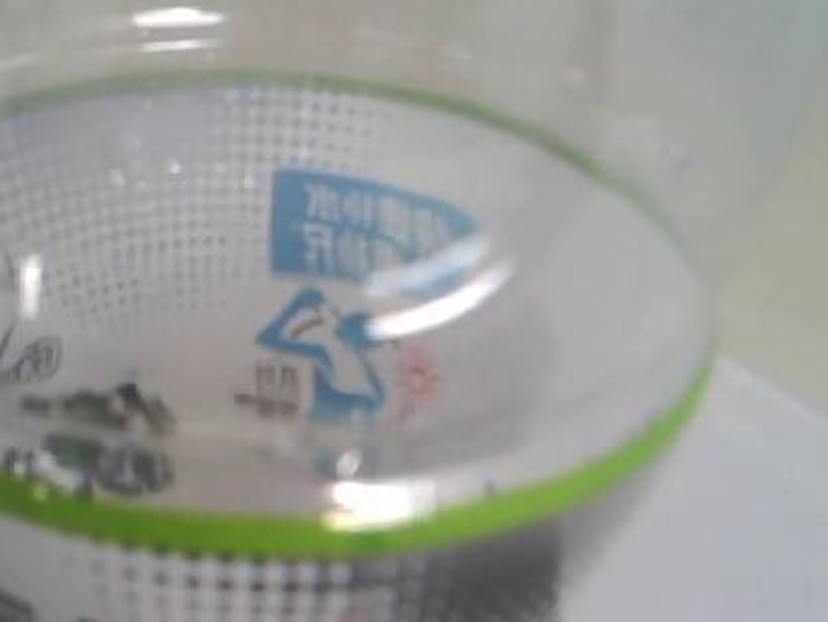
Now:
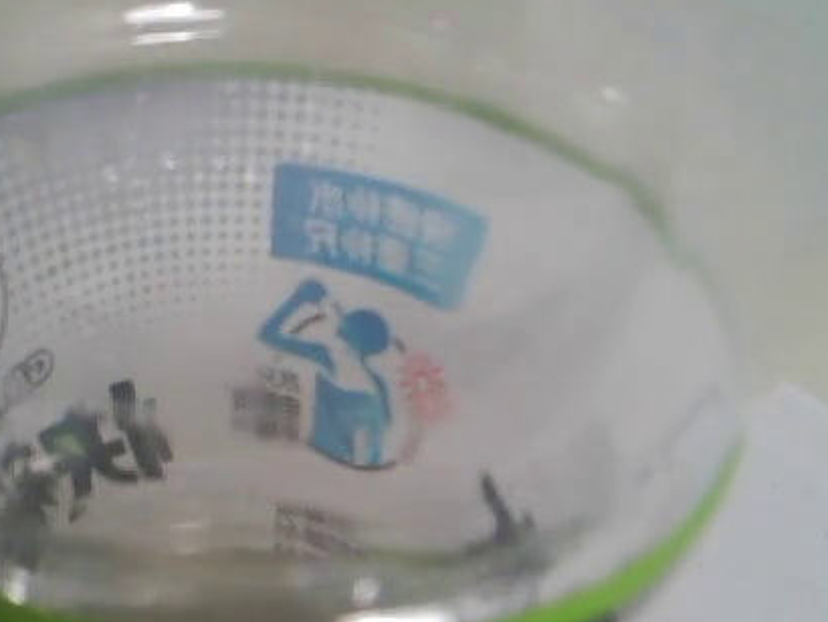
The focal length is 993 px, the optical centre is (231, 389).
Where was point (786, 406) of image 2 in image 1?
[779, 407]
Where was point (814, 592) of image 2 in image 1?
[808, 590]
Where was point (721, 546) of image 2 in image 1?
[716, 545]
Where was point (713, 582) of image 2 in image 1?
[708, 580]
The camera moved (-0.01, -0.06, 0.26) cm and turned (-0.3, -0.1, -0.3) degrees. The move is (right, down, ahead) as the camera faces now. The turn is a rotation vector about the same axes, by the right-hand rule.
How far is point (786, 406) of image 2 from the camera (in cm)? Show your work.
Match in image 1: (779, 407)
Lens distortion: small
With the camera's turn undone = (779, 407) rotated by (0.3, 0.1, 0.3) degrees = (781, 405)
Disparity in x = 781 - 786 = -5 px, too small to triangulate
Estimated depth ~ 28.6 cm
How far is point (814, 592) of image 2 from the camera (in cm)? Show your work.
Match in image 1: (808, 590)
Lens distortion: small
With the camera's turn undone = (808, 590) rotated by (0.3, 0.1, 0.3) degrees = (809, 588)
Disparity in x = 809 - 814 = -5 px, too small to triangulate
Estimated depth ~ 23.6 cm
